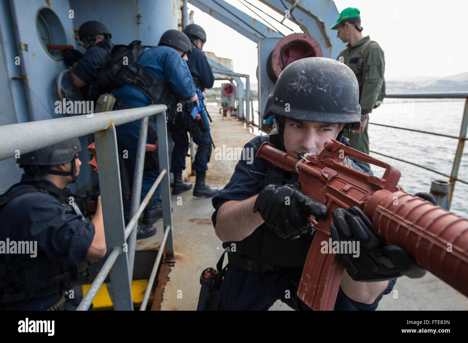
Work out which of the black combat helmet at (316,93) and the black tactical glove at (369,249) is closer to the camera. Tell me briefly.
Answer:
The black tactical glove is closer to the camera.
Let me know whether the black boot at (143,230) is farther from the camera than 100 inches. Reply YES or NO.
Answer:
NO
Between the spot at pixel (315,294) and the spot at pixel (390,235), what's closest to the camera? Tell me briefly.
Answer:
I'd say the spot at pixel (390,235).
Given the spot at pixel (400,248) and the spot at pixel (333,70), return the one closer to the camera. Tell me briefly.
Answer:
The closer one is the spot at pixel (400,248).
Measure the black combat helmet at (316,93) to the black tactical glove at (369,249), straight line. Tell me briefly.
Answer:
My estimate is 19.6 inches.
